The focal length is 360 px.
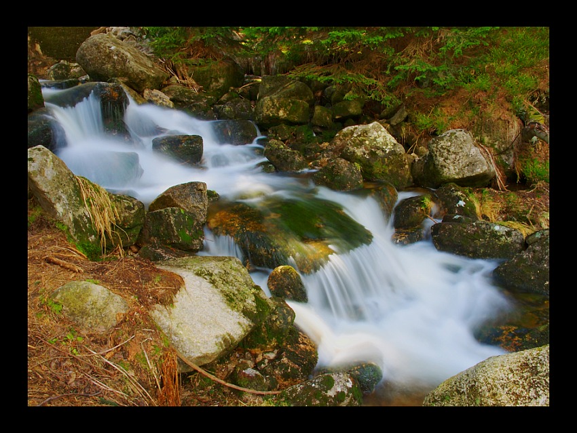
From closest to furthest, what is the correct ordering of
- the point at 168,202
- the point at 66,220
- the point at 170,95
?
1. the point at 66,220
2. the point at 168,202
3. the point at 170,95

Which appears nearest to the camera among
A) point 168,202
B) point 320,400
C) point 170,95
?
point 320,400

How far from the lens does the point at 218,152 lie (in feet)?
29.0

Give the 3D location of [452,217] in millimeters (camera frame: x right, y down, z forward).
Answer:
(3130, 26, 6918)

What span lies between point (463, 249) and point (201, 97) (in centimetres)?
831

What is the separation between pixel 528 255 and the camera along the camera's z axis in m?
5.62

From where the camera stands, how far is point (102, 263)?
340 cm

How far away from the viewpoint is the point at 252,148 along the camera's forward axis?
30.8 ft

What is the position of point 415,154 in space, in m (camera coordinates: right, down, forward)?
(3.15, -1.55, 9.02)

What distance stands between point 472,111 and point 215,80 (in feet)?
24.6

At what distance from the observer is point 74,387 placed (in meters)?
2.20

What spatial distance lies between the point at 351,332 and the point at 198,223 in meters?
2.58

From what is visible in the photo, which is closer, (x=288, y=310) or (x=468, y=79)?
(x=288, y=310)

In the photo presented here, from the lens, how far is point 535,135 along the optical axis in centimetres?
835

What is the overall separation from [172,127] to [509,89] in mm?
8199

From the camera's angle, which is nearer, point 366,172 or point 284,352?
point 284,352

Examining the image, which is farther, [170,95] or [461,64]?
[170,95]

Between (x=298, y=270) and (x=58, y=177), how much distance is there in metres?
3.06

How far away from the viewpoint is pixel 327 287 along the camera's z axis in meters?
5.04

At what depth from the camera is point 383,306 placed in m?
5.19

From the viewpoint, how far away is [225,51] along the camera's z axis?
11.7m

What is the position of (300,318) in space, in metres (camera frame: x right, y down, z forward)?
(0.14, 1.24, 4.42)

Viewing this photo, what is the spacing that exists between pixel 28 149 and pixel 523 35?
30.9 feet
